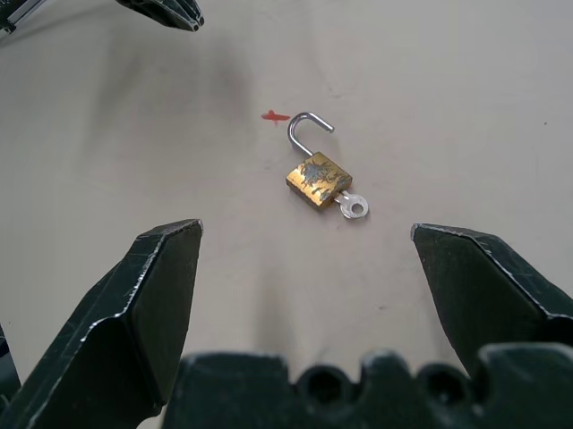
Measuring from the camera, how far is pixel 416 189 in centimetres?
17.2

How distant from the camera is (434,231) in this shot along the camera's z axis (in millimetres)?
92

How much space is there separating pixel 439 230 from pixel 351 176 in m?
0.087

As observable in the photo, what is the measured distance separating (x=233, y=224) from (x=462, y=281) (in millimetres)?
117

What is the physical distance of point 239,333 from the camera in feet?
0.493

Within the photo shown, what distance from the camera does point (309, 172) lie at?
175 millimetres

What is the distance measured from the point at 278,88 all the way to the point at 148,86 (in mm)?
86

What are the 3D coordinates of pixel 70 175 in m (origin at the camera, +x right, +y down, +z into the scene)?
(-0.122, -0.021, 0.200)

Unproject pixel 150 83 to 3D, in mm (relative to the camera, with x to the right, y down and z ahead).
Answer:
(-86, -84, 227)

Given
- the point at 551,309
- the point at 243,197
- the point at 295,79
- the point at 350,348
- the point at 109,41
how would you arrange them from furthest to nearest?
the point at 109,41 > the point at 295,79 > the point at 243,197 > the point at 350,348 > the point at 551,309

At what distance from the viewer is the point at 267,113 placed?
0.675 ft

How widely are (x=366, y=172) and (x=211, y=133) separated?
0.091 metres

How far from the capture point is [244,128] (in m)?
0.202

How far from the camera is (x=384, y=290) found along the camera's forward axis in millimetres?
152

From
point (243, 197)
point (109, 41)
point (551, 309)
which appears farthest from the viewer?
point (109, 41)

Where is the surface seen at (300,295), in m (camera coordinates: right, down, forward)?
(0.008, 0.037, 0.156)

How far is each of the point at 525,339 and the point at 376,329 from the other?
0.087 meters

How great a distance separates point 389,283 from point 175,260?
105 mm

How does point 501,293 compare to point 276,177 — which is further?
point 276,177

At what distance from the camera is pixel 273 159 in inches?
7.50

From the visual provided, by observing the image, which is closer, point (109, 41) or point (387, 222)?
point (387, 222)

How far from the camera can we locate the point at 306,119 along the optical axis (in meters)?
0.201
